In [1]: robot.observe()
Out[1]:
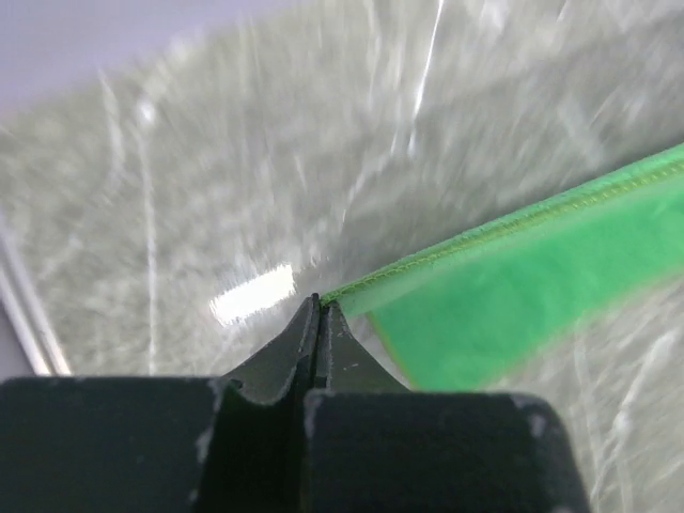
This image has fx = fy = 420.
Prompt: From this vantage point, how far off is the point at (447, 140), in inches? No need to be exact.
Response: The camera is separated from the point at (447, 140) by 14 inches.

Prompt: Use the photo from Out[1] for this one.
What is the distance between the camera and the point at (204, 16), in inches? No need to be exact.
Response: The camera sees the point at (204, 16) at a depth of 13 inches.

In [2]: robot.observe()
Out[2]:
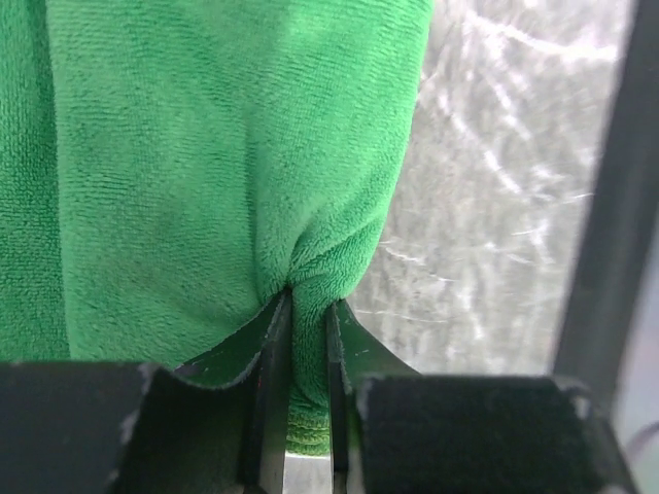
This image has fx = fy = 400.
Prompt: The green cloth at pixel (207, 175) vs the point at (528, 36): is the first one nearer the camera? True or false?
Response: true

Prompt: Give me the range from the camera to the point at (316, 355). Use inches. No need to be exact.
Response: Seen from the camera, the point at (316, 355) lies at a depth of 5 inches.

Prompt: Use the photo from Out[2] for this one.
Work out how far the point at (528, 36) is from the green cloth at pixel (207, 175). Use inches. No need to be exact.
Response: From the point at (528, 36) to the green cloth at pixel (207, 175) it is 8 inches.

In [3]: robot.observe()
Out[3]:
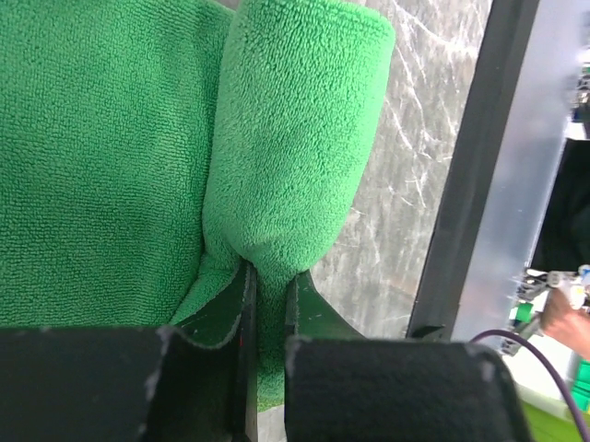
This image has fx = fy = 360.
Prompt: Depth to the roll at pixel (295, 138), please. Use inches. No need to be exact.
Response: From where the picture was taken, the roll at pixel (295, 138) is about 4 inches away.

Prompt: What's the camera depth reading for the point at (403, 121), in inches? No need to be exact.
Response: The distance from the camera to the point at (403, 121) is 10 inches.

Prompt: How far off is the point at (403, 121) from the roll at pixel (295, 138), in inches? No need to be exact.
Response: The estimated distance from the point at (403, 121) to the roll at pixel (295, 138) is 7 inches.

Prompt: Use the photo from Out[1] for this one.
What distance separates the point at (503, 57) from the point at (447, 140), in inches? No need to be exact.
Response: The real-world distance between the point at (503, 57) and the point at (447, 140) is approximately 4 inches.

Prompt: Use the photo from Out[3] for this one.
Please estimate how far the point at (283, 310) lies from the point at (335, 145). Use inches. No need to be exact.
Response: As the crow flies, the point at (283, 310) to the point at (335, 145) is 2 inches.

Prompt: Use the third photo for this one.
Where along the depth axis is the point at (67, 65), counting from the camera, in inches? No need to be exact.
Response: Seen from the camera, the point at (67, 65) lies at a depth of 4 inches.

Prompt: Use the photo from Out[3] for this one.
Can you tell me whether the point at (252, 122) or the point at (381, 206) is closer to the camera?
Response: Of the point at (252, 122) and the point at (381, 206), the one in front from the camera's view is the point at (252, 122).

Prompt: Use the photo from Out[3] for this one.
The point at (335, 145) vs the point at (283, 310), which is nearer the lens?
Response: In the comparison between the point at (335, 145) and the point at (283, 310), the closer to the camera is the point at (283, 310).

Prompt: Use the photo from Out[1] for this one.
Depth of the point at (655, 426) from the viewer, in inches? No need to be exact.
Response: The point at (655, 426) lies at roughly 14 inches from the camera.

